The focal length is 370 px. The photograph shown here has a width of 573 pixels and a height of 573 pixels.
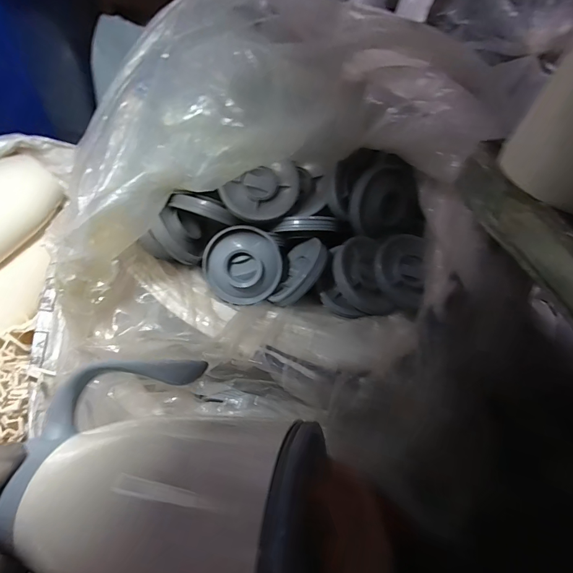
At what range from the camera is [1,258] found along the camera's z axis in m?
0.630

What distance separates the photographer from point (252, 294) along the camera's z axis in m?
0.664

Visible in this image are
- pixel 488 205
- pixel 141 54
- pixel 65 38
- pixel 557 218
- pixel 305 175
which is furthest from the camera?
pixel 65 38

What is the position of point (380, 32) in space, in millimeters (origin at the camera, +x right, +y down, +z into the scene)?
(147, -397, 574)

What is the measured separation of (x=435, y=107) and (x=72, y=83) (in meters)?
0.934

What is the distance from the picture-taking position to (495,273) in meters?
0.471

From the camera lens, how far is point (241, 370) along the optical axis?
59.5cm

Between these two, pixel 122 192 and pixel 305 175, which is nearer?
pixel 122 192

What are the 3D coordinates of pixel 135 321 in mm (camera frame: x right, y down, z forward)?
(-238, 55, 577)

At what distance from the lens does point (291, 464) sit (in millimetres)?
210

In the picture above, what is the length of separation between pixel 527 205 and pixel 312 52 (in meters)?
0.342

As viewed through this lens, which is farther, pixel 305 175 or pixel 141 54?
pixel 305 175

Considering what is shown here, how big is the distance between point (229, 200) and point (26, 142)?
1.278 feet

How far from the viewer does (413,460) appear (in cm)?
49.9

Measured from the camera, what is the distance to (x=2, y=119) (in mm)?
719

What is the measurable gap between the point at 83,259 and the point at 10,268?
29.7 centimetres

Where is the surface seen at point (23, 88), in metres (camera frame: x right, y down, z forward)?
(-0.513, -0.385, 0.716)

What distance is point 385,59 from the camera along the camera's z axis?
639 millimetres

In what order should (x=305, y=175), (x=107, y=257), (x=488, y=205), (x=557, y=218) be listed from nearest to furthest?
(x=557, y=218)
(x=488, y=205)
(x=107, y=257)
(x=305, y=175)

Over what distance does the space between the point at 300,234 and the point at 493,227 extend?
0.334m

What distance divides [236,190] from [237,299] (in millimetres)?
192

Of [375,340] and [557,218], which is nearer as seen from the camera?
[557,218]

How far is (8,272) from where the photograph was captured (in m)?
0.655
